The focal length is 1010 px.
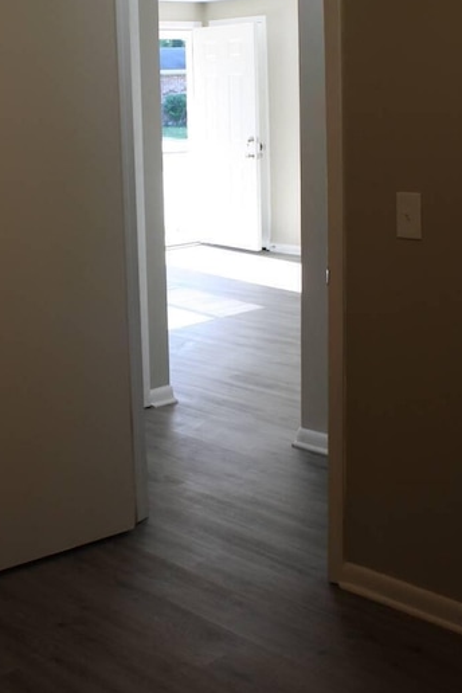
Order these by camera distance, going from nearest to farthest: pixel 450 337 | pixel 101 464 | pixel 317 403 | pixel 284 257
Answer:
pixel 450 337, pixel 101 464, pixel 317 403, pixel 284 257

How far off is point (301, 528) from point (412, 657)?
2.73ft

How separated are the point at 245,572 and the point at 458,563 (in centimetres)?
70

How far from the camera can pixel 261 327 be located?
6392mm

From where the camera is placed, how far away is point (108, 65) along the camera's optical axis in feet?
10.7

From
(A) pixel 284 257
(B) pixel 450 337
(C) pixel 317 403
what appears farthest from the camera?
(A) pixel 284 257

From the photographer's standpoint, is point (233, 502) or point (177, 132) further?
point (177, 132)

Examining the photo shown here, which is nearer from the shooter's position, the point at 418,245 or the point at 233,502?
the point at 418,245

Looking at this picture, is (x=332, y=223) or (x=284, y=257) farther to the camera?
(x=284, y=257)

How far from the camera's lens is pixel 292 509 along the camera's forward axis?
378 cm

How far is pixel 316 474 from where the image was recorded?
4.08 m

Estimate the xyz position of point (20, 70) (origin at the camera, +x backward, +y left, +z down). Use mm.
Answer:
(-3049, 653, -858)

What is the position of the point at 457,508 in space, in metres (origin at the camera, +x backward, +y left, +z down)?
(-2.95, -0.64, 0.45)

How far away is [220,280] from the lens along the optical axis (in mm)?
7912

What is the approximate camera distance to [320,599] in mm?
3160

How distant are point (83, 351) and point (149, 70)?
190 centimetres

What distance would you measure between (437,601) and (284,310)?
3919 millimetres

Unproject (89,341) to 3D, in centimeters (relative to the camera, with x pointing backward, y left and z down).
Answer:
(-338, 48, -2)

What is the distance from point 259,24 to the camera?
28.4 ft

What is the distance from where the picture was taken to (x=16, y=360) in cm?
323

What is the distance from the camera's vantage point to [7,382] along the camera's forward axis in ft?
10.6

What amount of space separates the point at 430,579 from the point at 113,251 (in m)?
1.43

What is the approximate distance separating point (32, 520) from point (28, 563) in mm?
150
